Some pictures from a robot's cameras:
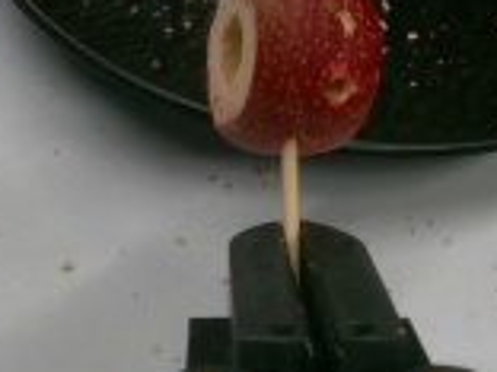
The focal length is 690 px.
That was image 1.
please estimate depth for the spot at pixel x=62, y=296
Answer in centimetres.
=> 14.7
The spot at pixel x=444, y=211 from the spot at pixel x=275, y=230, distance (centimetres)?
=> 8.8
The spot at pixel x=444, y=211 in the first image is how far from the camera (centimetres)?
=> 18.2
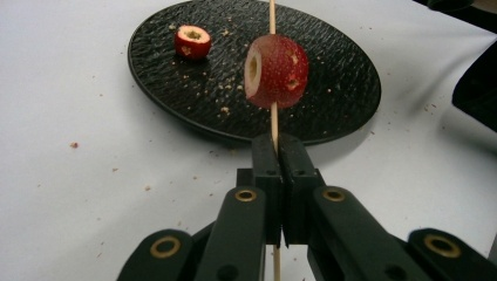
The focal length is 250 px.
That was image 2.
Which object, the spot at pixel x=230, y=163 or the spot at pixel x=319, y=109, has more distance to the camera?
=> spot at pixel x=319, y=109
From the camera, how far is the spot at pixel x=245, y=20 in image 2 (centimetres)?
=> 26.6
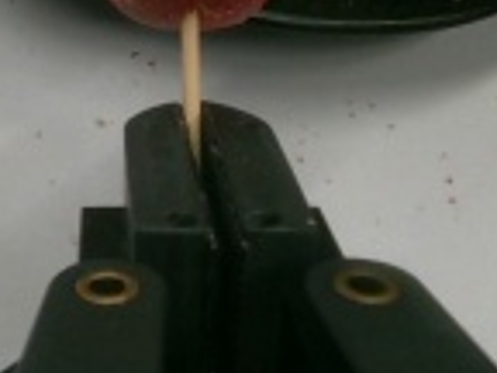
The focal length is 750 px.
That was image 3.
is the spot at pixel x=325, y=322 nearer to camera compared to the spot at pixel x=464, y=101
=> yep
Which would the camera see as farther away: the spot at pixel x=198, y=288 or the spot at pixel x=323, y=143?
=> spot at pixel x=323, y=143
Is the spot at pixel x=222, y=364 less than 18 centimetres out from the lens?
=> yep
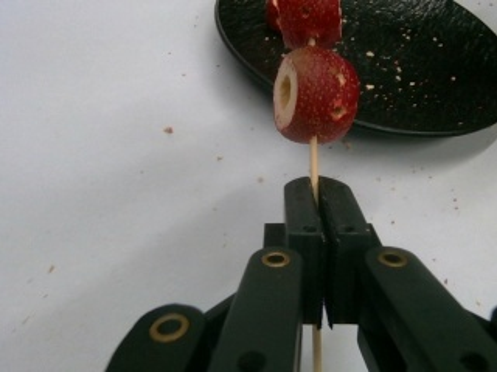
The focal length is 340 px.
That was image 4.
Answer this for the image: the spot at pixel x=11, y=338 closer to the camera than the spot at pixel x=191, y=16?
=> yep
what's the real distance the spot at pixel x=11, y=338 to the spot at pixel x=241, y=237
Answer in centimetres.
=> 8.5
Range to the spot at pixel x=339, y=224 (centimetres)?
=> 7.8
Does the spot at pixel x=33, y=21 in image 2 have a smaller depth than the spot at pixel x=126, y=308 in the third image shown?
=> nope
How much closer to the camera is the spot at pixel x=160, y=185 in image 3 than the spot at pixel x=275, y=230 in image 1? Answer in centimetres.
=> 2.2
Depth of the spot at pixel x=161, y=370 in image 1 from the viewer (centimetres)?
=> 13.9
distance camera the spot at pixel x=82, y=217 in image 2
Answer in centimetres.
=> 12.8
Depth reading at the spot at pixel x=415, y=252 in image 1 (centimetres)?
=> 17.2
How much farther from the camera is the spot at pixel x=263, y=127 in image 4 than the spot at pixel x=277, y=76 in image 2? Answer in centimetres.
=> 10.3
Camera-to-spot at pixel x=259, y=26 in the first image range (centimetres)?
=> 9.2
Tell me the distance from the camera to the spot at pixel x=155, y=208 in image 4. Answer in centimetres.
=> 15.2
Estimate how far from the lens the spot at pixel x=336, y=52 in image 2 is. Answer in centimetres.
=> 24.7
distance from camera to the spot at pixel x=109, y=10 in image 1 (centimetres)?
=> 18.7
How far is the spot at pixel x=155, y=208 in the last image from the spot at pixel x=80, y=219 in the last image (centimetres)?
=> 3.0
